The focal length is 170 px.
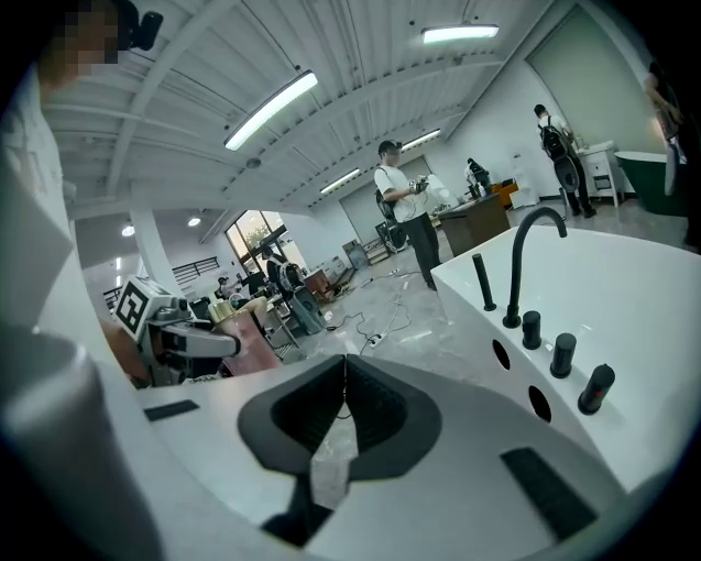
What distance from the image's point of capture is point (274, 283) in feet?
7.703

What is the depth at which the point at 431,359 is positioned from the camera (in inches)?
41.24

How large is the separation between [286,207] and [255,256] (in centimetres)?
201.3

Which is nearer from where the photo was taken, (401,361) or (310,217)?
(401,361)

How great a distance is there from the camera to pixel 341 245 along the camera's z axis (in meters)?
5.001

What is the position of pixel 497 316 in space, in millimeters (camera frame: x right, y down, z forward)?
(448, 111, 403)

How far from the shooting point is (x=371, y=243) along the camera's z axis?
4991 millimetres

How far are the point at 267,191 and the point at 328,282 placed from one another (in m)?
2.634

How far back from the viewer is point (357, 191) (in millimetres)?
4576

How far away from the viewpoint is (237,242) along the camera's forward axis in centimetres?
502.3

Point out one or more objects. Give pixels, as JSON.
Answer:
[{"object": "black faucet", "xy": [516, 263]}]

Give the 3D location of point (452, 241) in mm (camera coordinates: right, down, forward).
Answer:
(1393, -527, 2016)

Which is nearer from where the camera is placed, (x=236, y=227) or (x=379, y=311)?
(x=379, y=311)

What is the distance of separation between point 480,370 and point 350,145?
4.285 metres

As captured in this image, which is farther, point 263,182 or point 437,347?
point 263,182

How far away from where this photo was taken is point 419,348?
3.968 feet

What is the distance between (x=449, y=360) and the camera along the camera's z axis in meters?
0.957

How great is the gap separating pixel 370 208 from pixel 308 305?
3.524 m
